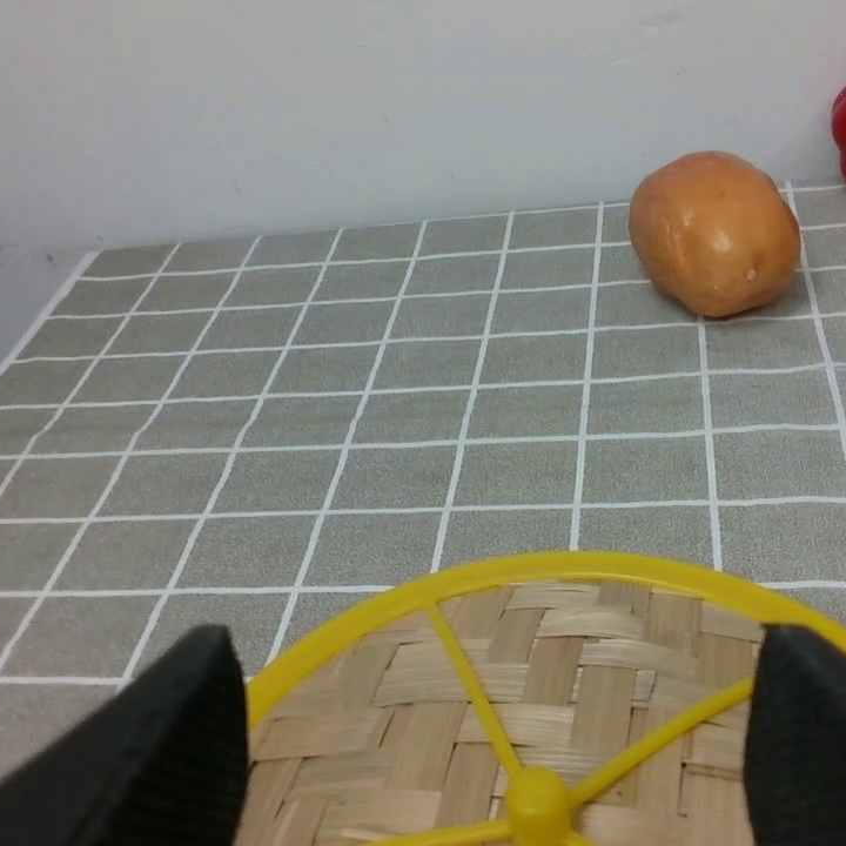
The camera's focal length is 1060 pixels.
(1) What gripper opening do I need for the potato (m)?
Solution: 0.064
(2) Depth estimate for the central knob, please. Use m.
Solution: 0.225
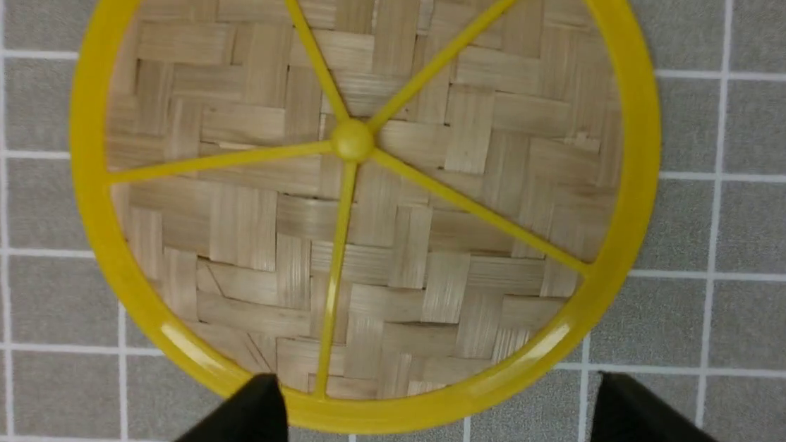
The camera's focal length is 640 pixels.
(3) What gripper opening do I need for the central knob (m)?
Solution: 0.013
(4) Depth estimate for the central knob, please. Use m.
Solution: 0.198
